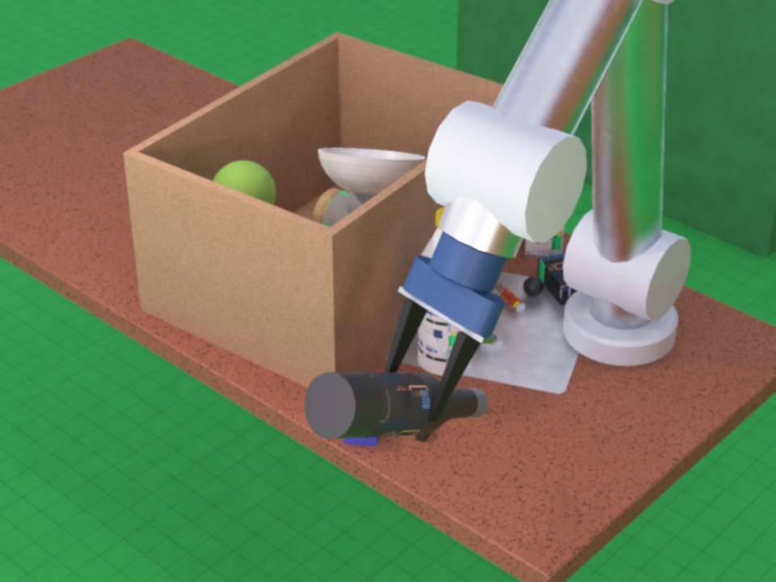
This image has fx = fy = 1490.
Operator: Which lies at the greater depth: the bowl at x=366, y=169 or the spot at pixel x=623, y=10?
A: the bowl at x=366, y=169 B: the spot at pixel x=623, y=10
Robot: A: the bowl at x=366, y=169
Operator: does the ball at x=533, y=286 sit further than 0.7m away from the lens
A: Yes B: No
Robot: A: Yes
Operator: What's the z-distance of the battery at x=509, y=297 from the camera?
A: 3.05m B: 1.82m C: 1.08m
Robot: B: 1.82m
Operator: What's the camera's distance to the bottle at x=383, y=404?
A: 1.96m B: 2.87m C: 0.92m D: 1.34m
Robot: D: 1.34m
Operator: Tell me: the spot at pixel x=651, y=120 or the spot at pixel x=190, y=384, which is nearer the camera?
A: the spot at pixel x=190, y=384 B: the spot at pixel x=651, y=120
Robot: B: the spot at pixel x=651, y=120
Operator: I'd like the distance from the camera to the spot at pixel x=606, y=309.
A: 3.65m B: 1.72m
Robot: B: 1.72m
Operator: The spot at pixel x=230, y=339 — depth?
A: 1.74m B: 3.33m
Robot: A: 1.74m
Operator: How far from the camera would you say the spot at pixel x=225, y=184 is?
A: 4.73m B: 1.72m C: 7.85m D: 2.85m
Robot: B: 1.72m
